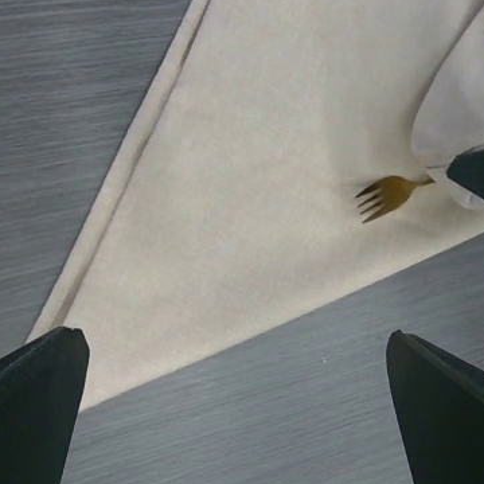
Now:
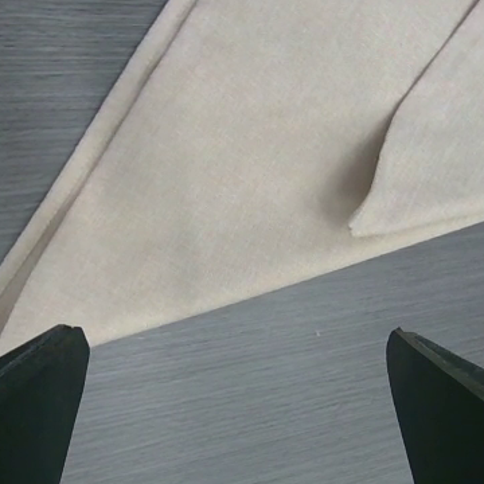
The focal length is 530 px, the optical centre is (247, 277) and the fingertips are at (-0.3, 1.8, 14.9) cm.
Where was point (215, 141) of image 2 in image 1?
[207, 200]
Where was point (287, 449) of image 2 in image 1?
[307, 470]
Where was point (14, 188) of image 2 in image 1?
[35, 266]
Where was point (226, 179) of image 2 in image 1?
[221, 232]
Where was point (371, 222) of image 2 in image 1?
[361, 253]
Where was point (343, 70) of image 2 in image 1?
[317, 120]
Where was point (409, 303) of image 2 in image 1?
[409, 322]
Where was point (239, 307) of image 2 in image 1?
[246, 345]
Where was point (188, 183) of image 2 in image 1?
[187, 241]
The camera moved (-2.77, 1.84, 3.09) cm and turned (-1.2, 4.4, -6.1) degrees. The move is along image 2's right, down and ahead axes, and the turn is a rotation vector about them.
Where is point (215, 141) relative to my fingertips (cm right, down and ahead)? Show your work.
Same point in image 1: (207, 200)
Lens distortion: small
Without the rotation = (207, 200) rotated by (1.2, -4.4, 6.1) degrees = (175, 182)
Disparity in y = 182 − 141 = 41 px
Pixels from centre = 182 − 277 = -95 px
Depth = (focal length × move down − pixels from centre × move ahead) / disparity = (530 × 1.84 − (-95) × 3.09) / 41 = (975.2 − (-293.55)) / 41 = 1268.75 / 41 = 30.9 cm
Right of the camera = (x − centre x) × depth / focal length = (215 − 247) × 30.9 / 530 = -1.9 cm
Down from the camera = (y − centre y) × depth / focal length = (141 − 277) × 30.9 / 530 = -7.9 cm
Offset = (right, down, depth) − fingertips = (-1.9, -7.9, 30.9) − (-0.3, 1.8, 14.9) = (-1.6, -9.7, 16.0) cm
If I closed now, would that point be between the fingertips? no
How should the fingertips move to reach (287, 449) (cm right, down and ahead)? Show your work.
Same point in image 1: (307, 470)
Lens distortion: small
Without the rotation = (307, 470) rotated by (1.2, -4.4, 6.1) degrees = (246, 460)
Disparity in x = 246 − 287 = -41 px
Pixels from centre = 246 − 247 = -1 px
Depth = (focal length × move right − pixels from centre × move ahead) / disparity = (530 × (-2.77) − (-1) × 3.09) / (-41) = (-1468.1 − (-3.09)) / (-41) = -1465.01 / (-41) = 35.7 cm
Right of the camera = (x − centre x) × depth / focal length = (287 − 247) × 35.7 / 530 = 2.7 cm
Down from the camera = (y − centre y) × depth / focal length = (449 − 277) × 35.7 / 530 = 11.6 cm
Offset = (right, down, depth) − fingertips = (2.7, 11.6, 35.7) − (-0.3, 1.8, 14.9) = (3.0, 9.8, 20.8) cm
If I closed now, would that point be between the fingertips? no
